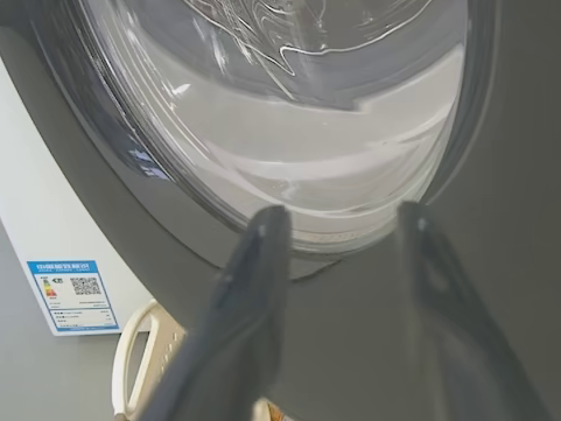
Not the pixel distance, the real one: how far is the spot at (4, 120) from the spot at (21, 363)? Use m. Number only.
0.293
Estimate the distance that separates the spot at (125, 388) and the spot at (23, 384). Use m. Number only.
0.228
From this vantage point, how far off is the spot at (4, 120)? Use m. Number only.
0.484
